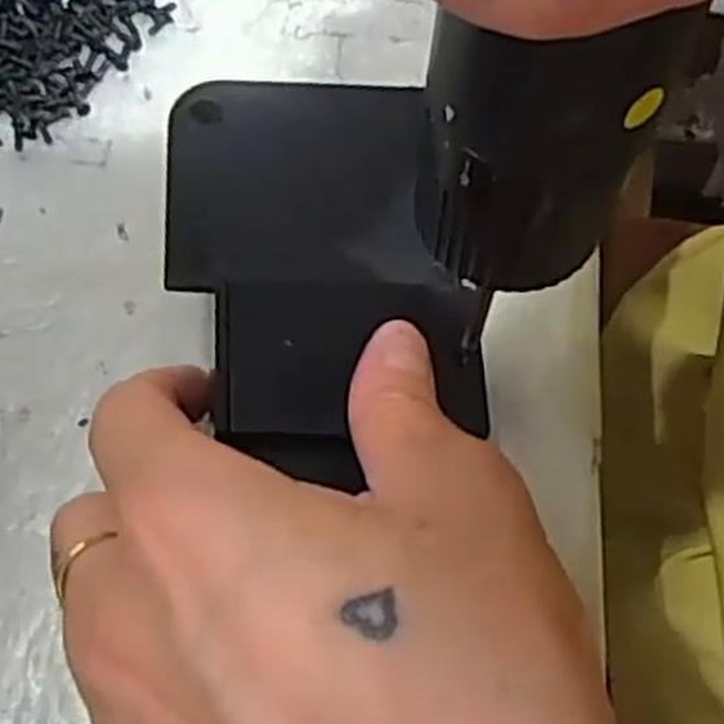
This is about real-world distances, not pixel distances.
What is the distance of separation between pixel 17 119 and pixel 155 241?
5.7 centimetres

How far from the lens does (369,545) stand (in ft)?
0.472

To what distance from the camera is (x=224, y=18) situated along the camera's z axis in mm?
291

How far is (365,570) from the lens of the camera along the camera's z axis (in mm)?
140

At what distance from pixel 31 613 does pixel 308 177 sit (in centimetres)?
12.3

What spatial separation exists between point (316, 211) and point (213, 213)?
25 mm

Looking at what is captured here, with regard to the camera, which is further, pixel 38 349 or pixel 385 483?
pixel 38 349

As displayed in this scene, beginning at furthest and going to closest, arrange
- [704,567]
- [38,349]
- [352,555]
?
[704,567]
[38,349]
[352,555]

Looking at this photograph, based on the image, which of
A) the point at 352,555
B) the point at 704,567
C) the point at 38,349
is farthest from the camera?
the point at 704,567

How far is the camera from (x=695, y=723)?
304 mm

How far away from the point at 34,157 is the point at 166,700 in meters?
0.179

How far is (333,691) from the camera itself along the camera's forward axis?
0.132 meters

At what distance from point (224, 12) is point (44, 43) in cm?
5.3

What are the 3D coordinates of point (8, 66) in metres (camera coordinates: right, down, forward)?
(-0.100, -0.082, 0.278)

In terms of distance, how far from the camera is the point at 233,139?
0.793 feet

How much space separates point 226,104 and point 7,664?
0.144 m

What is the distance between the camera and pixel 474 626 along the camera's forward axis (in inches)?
5.23

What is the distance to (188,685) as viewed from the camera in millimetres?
141

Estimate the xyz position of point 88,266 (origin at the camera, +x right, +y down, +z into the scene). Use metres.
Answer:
(-0.072, -0.025, 0.256)

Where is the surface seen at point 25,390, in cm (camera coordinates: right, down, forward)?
(-8.5, 0.8, 24.1)

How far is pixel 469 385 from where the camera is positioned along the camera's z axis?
0.702 feet
